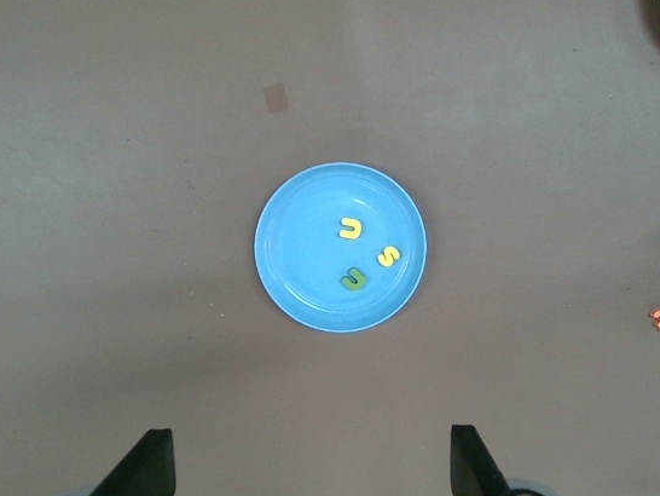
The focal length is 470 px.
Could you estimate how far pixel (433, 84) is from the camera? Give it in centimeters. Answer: 53.7cm
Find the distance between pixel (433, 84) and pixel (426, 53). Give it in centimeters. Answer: 3.4cm
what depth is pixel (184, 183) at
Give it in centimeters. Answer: 55.5cm
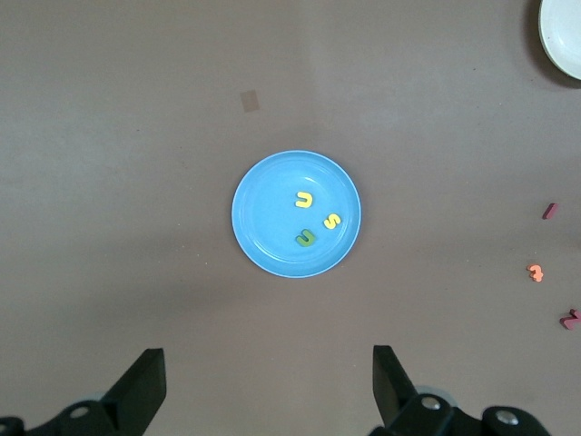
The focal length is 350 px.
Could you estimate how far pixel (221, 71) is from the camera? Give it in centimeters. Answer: 52.4cm
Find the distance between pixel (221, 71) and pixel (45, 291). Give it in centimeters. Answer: 45.6cm
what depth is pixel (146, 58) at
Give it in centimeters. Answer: 51.9cm
